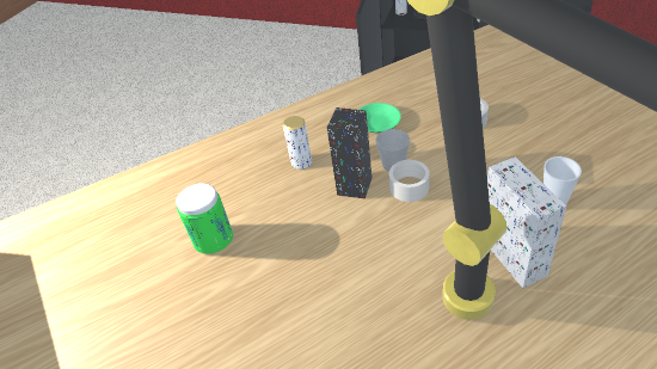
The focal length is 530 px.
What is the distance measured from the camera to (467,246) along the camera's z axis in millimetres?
858

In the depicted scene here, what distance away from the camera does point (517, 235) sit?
97.0cm

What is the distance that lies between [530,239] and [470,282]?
0.136 m

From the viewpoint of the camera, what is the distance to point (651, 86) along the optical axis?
0.492m

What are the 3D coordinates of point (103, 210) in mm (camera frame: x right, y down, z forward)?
(-518, 60, 1338)

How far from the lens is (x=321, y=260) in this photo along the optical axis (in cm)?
114.4

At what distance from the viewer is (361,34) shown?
1.932 metres

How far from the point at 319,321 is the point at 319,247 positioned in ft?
0.596

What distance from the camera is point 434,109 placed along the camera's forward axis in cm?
147.8

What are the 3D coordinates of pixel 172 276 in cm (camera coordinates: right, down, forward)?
(-31.7, 19.0, 116.8)

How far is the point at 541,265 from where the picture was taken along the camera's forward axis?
3.266 feet

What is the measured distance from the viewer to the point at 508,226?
0.993 meters

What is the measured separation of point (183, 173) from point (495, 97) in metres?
0.874

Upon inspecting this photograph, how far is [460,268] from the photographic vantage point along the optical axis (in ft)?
3.062

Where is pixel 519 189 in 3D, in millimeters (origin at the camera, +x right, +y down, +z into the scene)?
(348, 10, 934)

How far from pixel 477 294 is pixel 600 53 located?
0.570 m
